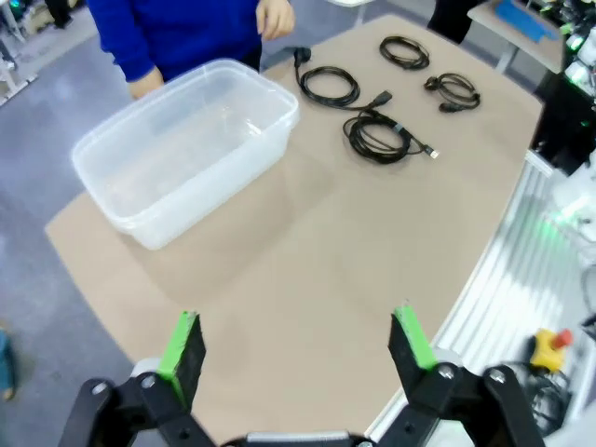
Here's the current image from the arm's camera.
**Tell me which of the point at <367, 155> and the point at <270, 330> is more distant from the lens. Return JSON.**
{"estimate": "point at <367, 155>"}

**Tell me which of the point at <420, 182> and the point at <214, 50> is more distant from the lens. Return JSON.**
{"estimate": "point at <214, 50>"}

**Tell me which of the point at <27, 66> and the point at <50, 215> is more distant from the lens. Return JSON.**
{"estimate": "point at <27, 66>"}

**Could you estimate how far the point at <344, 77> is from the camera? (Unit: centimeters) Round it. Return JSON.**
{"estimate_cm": 73}

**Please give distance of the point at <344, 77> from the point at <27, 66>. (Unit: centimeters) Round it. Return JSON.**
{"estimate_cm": 331}

